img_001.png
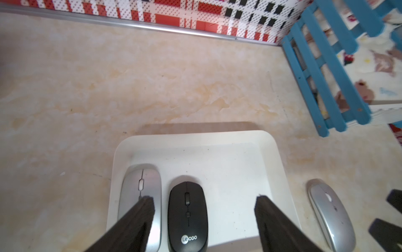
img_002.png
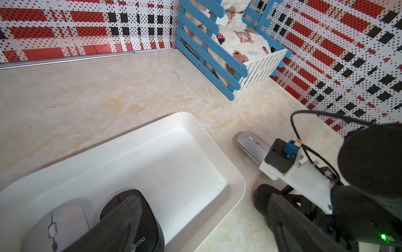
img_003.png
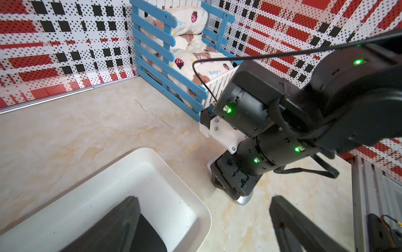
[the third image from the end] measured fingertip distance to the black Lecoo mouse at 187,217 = 5.0 inches.
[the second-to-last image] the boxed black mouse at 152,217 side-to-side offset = 2.6 inches to the left.
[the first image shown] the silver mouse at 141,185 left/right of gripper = Left.
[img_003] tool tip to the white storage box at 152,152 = 8.4 inches.
